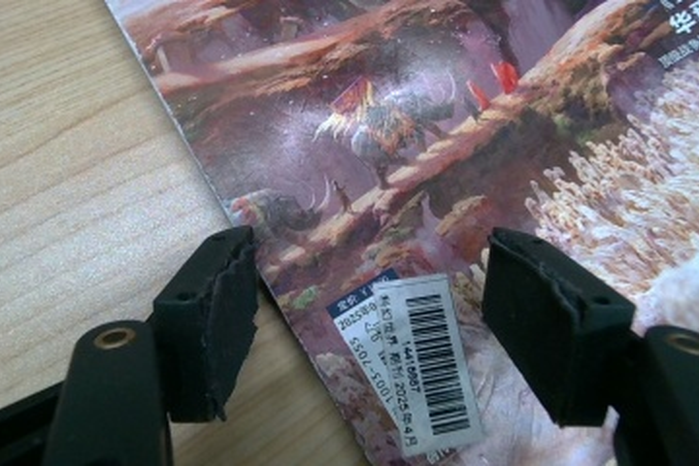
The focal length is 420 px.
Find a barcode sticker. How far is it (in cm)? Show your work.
Location: (433, 399)
Edges: (388, 371), (462, 354)
Size in the image = sqrt((462 - 388)**2 + (371 - 354)**2) = 76 px
Physical size ~ 1.7 cm
Distance from the camera = focal length * physical size / size in the image = 420 * 1.7 / 76 = 9.4 cm
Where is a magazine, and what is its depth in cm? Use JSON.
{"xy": [397, 125], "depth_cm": 11.0}
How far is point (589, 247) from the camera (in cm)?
10.5
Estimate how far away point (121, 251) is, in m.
0.107
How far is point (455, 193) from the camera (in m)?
0.105
